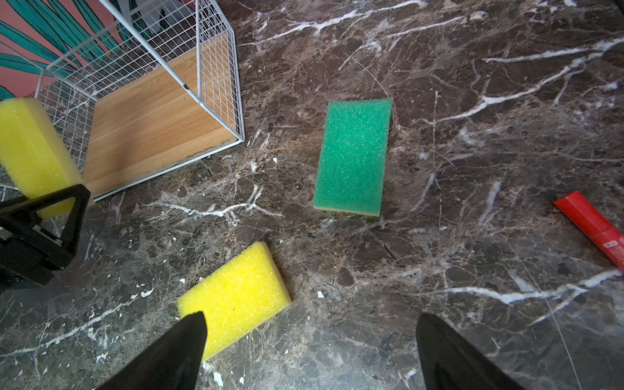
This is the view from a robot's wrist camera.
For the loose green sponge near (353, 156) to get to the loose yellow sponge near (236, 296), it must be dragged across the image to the left.
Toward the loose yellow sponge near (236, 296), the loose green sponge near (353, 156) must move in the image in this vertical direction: down.
